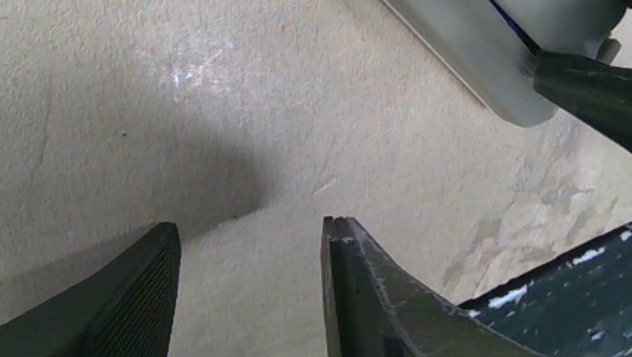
Prompt: Could you tell me how far apart point (49, 174) and point (170, 65) really are? Tell me briefly.
Response: Estimated: 34 mm.

Prompt: I wonder if point (379, 323) is further away from the camera than point (529, 224). (Y/N)
Response: N

Prompt: So how far away from us is point (49, 174) in this picture? Tell me briefly.
Response: 130 mm.

Prompt: I want the one farther from the camera, point (434, 148) or point (170, 65). Tell me briefly.
Response: Point (434, 148) lies farther out.

Prompt: Work out how far point (327, 157) is from the camera's viewpoint. Tell me briefly.
Response: Maybe 170 mm.

